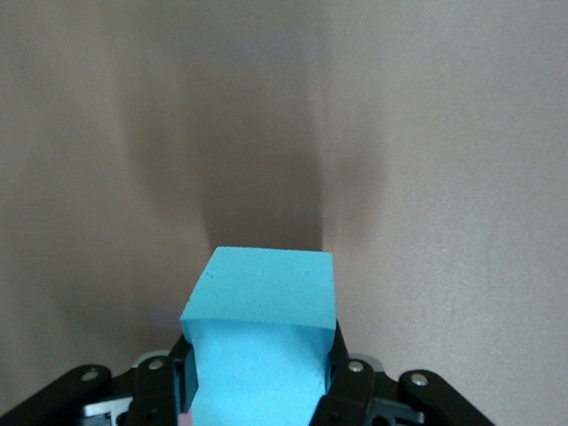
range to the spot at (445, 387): 4.1 inches
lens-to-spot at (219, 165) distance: 7.8 inches
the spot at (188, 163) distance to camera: 8.0 inches
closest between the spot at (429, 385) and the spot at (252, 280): the spot at (429, 385)
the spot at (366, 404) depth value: 3.6 inches
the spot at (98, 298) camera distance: 9.6 inches
